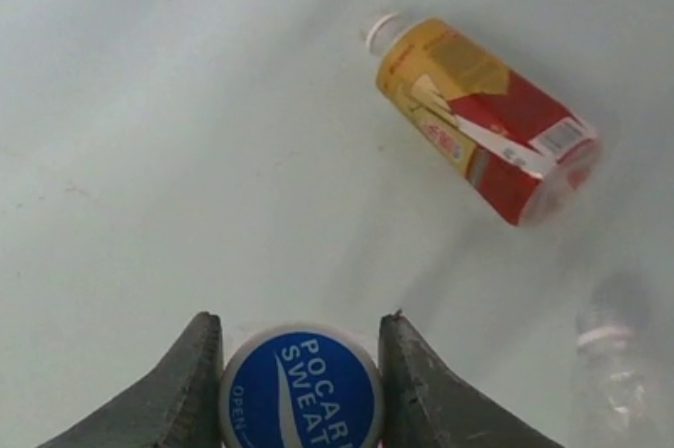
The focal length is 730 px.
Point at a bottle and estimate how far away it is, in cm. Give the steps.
Pixel: (513, 138)
Opposite edges: (434, 144), (511, 69)
Apparent size = sqrt((511 - 434)^2 + (144 - 69)^2) = 107 px
Actual size: about 6.5 cm
Depth = focal length * actual size / apparent size = 730 * 6.5 / 107 = 44.3 cm
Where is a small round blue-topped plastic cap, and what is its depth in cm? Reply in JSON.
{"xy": [299, 378], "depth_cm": 12.3}
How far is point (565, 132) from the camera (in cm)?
41.7
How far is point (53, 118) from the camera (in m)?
0.519
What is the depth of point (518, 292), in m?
0.445
